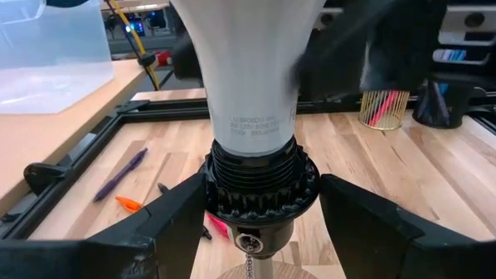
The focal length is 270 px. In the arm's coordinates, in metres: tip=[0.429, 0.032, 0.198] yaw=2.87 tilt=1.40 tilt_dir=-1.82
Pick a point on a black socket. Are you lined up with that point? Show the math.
Black socket: pixel (260, 183)
Spot straight below the gripper: below the picture
Gap right in the picture ≈ -0.003 m
Gap up in the picture ≈ -0.012 m, after correcting for the viewing angle (in raw pixels, the point is above the landing spot)
Picture right, in the arm's axes = (cos(yaw), sin(yaw)) = (cos(2.87), sin(2.87)) = (-0.963, 0.268)
Picture up, in the arm's axes = (-sin(yaw), cos(yaw)) = (-0.268, -0.963)
Move = gap right × picture right + gap up × picture up = -0.003 × (-0.963, 0.268) + (-0.012) × (-0.268, -0.963) = (0.006, 0.011) m
New position = tip + move = (0.429, 0.032) + (0.006, 0.011) = (0.435, 0.043) m
Length of the move = √(0.006² + 0.011²) = 0.013 m
Lined up (within 0.02 m)? 0.013 < 0.02, so yes
